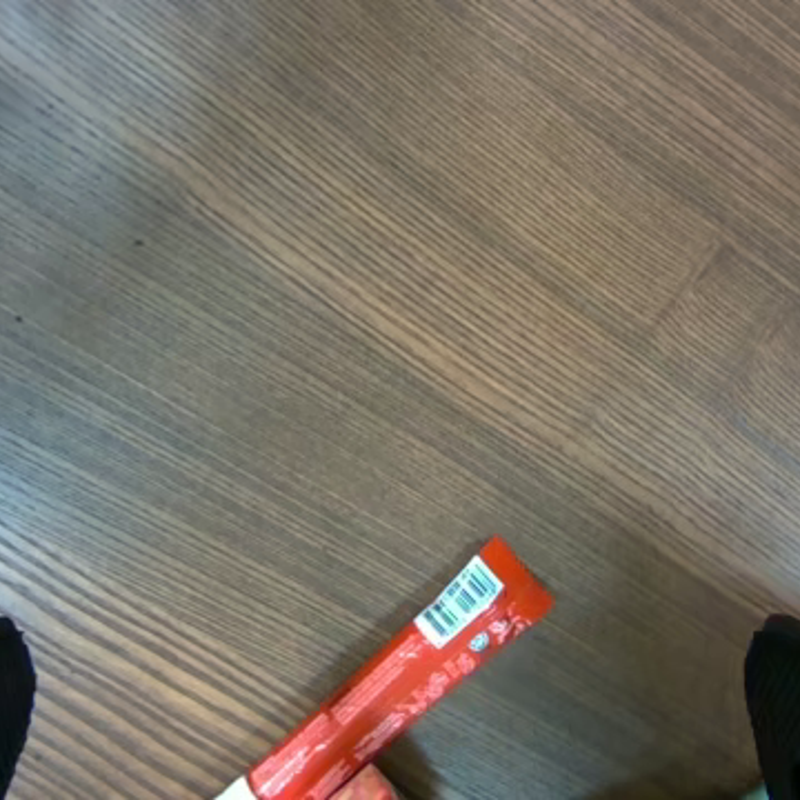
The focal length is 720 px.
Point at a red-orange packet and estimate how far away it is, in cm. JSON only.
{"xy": [492, 601], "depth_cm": 25.7}
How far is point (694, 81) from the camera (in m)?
0.25
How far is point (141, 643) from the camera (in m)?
0.25
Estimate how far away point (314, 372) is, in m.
0.25
